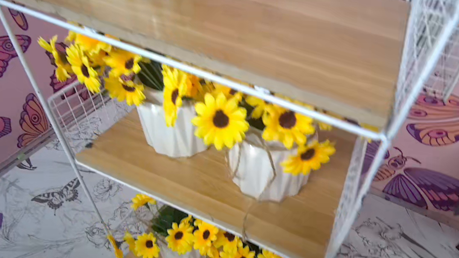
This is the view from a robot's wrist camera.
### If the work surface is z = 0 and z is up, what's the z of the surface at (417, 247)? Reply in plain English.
It's 0.0 cm up.

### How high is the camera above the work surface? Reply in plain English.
It's 49.5 cm up.

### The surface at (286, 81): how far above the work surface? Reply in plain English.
Its height is 41.0 cm.

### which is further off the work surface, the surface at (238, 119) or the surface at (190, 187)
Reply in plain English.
It's the surface at (238, 119).

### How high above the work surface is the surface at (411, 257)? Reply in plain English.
It's 0.0 cm up.

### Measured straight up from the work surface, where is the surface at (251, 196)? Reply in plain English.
Its height is 25.3 cm.

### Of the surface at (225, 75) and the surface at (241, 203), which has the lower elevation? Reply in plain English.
It's the surface at (241, 203).

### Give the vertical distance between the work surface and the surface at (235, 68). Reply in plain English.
It's 40.9 cm up.

